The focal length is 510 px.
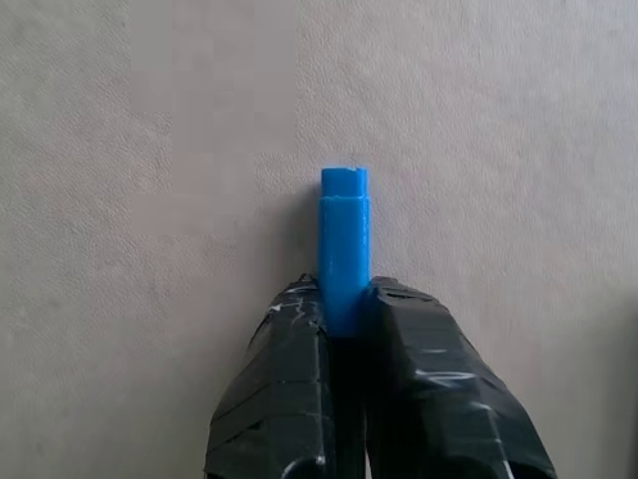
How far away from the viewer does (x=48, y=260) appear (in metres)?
0.101

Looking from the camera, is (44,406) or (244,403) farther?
(44,406)

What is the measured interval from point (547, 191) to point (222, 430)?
86 mm

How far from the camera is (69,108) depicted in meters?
0.103

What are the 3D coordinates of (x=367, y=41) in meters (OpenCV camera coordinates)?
(0.010, -0.042, 0.109)

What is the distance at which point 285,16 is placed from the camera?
107mm

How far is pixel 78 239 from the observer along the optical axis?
3.99 inches

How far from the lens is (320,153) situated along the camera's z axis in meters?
0.107

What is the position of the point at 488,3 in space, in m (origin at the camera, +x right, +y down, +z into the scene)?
(0.036, -0.051, 0.112)

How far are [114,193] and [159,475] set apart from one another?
0.059 m

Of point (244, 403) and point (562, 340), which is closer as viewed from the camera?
point (244, 403)

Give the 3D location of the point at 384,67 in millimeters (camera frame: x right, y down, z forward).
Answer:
(14, -36, 109)

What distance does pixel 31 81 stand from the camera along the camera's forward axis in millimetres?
102

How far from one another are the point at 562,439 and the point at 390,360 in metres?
0.064

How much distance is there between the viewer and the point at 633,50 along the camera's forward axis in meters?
0.115

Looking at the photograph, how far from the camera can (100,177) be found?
10.2 cm

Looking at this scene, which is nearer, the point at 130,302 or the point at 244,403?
the point at 244,403

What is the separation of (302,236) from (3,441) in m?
0.074

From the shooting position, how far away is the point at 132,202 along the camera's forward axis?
10.3 centimetres

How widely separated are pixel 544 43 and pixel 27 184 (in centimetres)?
11.4

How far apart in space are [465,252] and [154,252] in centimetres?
6.5
